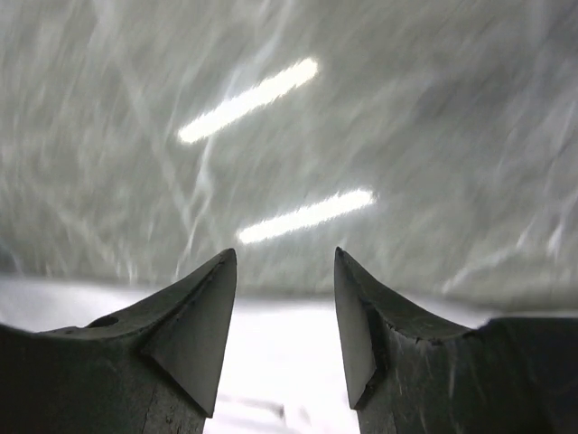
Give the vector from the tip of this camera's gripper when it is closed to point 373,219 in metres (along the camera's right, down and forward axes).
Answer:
(0.053, -0.016, 0.072)

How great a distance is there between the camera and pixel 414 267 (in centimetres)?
22.9

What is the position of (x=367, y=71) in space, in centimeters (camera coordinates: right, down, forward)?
(3.7, -7.4, 18.3)

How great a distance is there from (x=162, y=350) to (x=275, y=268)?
0.195 metres

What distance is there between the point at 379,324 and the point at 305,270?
18.3 centimetres

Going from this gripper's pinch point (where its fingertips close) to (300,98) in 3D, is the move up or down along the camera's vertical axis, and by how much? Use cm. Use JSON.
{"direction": "up", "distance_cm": 8.4}

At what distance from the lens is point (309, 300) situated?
10.58 inches

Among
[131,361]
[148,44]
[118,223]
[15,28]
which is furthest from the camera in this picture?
[118,223]

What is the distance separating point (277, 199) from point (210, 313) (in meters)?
0.136

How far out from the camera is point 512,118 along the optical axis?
17.3cm

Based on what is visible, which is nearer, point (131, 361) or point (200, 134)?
point (131, 361)

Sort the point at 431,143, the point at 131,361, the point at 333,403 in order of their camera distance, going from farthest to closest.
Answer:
the point at 333,403
the point at 431,143
the point at 131,361

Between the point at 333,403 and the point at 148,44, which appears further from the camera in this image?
the point at 333,403

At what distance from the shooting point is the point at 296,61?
0.627 feet

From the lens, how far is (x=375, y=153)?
202 mm

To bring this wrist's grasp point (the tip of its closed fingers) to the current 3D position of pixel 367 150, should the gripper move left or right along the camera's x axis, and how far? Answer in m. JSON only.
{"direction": "right", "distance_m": 0.046}

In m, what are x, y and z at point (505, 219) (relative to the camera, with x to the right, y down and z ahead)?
(0.117, 0.002, 0.197)

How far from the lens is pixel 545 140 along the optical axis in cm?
17.3

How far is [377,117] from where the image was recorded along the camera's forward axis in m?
0.192

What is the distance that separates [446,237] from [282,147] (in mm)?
113

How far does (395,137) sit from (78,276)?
12.77 inches

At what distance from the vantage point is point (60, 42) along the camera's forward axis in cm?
22.8

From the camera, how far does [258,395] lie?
13.45 inches

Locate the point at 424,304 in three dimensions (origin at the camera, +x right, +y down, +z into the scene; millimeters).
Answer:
(87, 60, 240)

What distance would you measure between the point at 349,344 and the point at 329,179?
0.128m

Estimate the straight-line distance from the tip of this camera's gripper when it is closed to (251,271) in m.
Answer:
0.129

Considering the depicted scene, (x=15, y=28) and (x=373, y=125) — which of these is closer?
(x=373, y=125)
